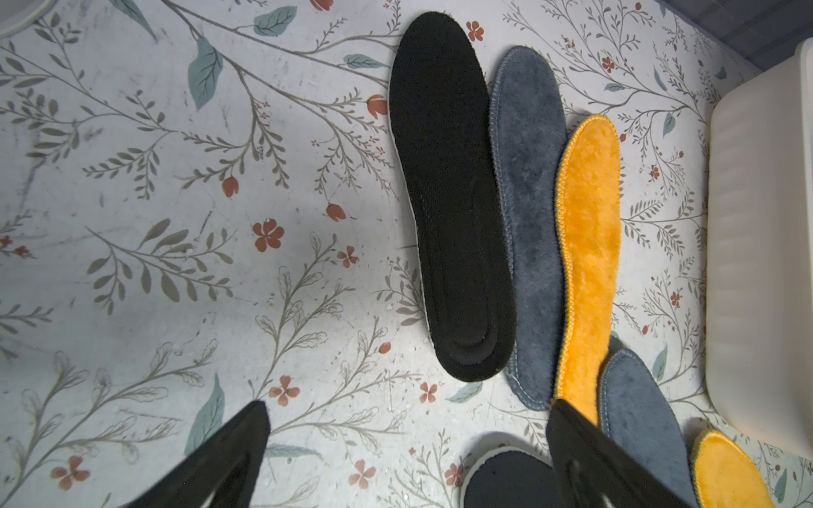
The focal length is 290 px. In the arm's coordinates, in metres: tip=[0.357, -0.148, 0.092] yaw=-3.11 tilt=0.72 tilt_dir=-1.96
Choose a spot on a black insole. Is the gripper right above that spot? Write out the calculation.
Black insole: pixel (438, 94)
Where the gripper would land: (363, 369)
Gap right in the picture ≈ 0.048 m
Gap up in the picture ≈ 0.172 m
Picture right, in the arm's axes = (cos(yaw), sin(yaw)) = (cos(-3.11), sin(-3.11)) = (-1.000, -0.032)
Picture up, in the arm's axes = (-sin(yaw), cos(yaw)) = (0.032, -1.000)
Move = gap right × picture right + gap up × picture up = 0.048 × (-1.000, -0.032) + 0.172 × (0.032, -1.000) = (-0.042, -0.174) m
Target = tip + move = (0.357, -0.148) + (-0.042, -0.174) = (0.315, -0.322) m
Length of the move = √((-0.042)² + (-0.174)²) = 0.179 m
Lined up (within 0.02 m)? 0.179 ≥ 0.02, so no
